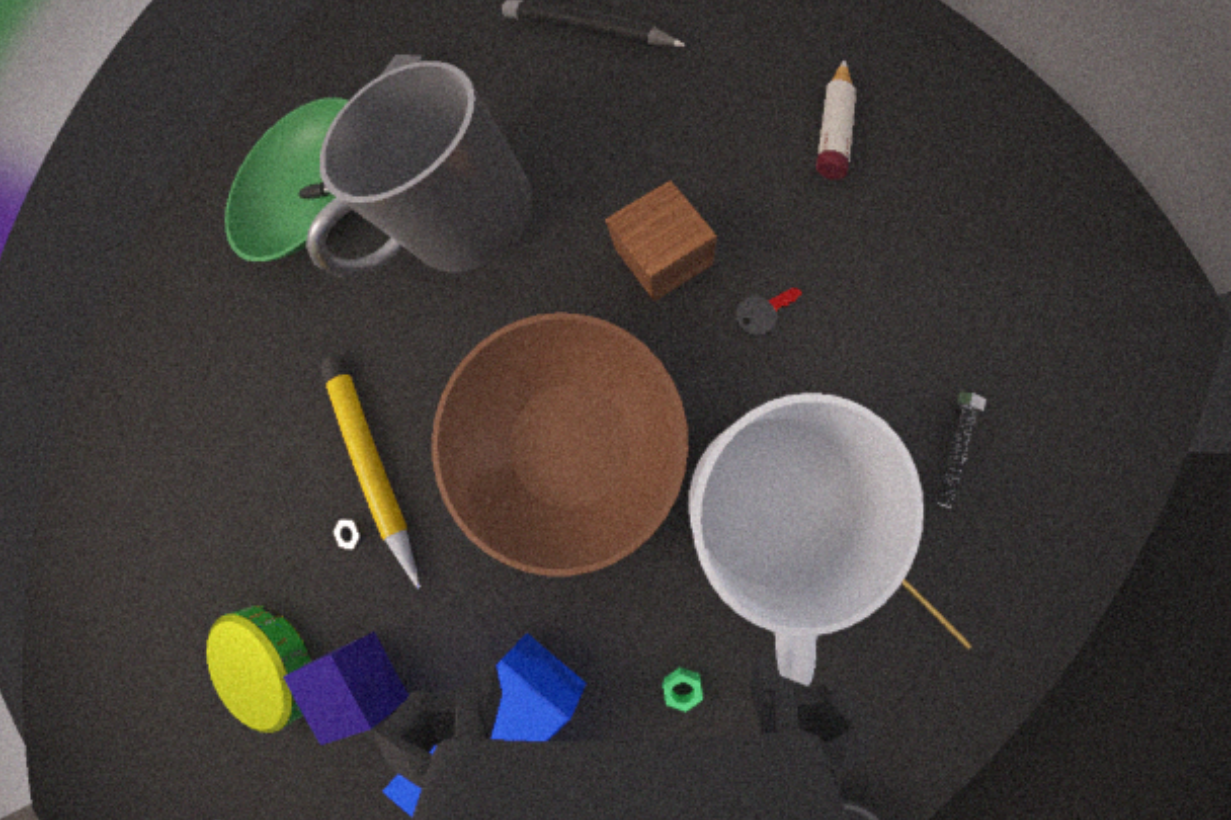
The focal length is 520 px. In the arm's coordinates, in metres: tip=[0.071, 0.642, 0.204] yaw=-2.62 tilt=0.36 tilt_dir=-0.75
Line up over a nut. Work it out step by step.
Nut: pixel (685, 699)
Spot straight below the gripper: (646, 599)
Gap right in the image: about 0.021 m
Gap up in the image: about -0.055 m
Image right, in the arm's axes = (cos(yaw), sin(yaw)) = (cos(-2.62), sin(-2.62)) = (-0.867, -0.498)
Image up, in the arm's axes = (-sin(yaw), cos(yaw)) = (0.498, -0.867)
Move = gap right * image right + gap up * image up = 0.021 * (-0.867, -0.498) + (-0.055) * (0.498, -0.867) = (-0.046, 0.037) m
Target = tip + move = (0.071, 0.642) + (-0.046, 0.037) = (0.025, 0.679) m
Length of the move = sqrt((-0.046)^2 + 0.037^2) = 0.059 m
Lined up before moving (within 0.02 m)? 0.059 >= 0.02, so no
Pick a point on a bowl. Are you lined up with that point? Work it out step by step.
Bowl: pixel (559, 444)
Spot straight below the gripper: (646, 599)
Gap right in the image: about -0.042 m
Gap up in the image: about 0.082 m
Image right, in the arm's axes = (cos(yaw), sin(yaw)) = (cos(-2.62), sin(-2.62)) = (-0.867, -0.498)
Image up, in the arm's axes = (-sin(yaw), cos(yaw)) = (0.498, -0.867)
Move = gap right * image right + gap up * image up = -0.042 * (-0.867, -0.498) + 0.082 * (0.498, -0.867) = (0.077, -0.050) m
Target = tip + move = (0.071, 0.642) + (0.077, -0.050) = (0.148, 0.592) m
Length of the move = sqrt(0.077^2 + (-0.050)^2) = 0.092 m
Lined up (within 0.02 m)? 0.092 >= 0.02, so no
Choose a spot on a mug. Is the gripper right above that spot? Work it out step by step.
Mug: pixel (806, 519)
Spot straight below the gripper: (646, 599)
Gap right in the image: about 0.082 m
Gap up in the image: about 0.040 m
Image right, in the arm's axes = (cos(yaw), sin(yaw)) = (cos(-2.62), sin(-2.62)) = (-0.867, -0.498)
Image up, in the arm's axes = (-sin(yaw), cos(yaw)) = (0.498, -0.867)
Move = gap right * image right + gap up * image up = 0.082 * (-0.867, -0.498) + 0.040 * (0.498, -0.867) = (-0.051, -0.076) m
Target = tip + move = (0.071, 0.642) + (-0.051, -0.076) = (0.020, 0.566) m
Length of the move = sqrt((-0.051)^2 + (-0.076)^2) = 0.092 m
Lined up (within 0.02 m)? 0.092 >= 0.02, so no
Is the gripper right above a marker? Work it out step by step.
Marker: pixel (367, 462)
Spot straight below the gripper: (646, 599)
Gap right in the image: about -0.152 m
Gap up in the image: about 0.077 m
Image right, in the arm's axes = (cos(yaw), sin(yaw)) = (cos(-2.62), sin(-2.62)) = (-0.867, -0.498)
Image up, in the arm's axes = (-sin(yaw), cos(yaw)) = (0.498, -0.867)
Move = gap right * image right + gap up * image up = -0.152 * (-0.867, -0.498) + 0.077 * (0.498, -0.867) = (0.170, 0.009) m
Target = tip + move = (0.071, 0.642) + (0.170, 0.009) = (0.241, 0.651) m
Length of the move = sqrt(0.170^2 + 0.009^2) = 0.170 m
Lined up (within 0.02 m)? 0.170 >= 0.02, so no
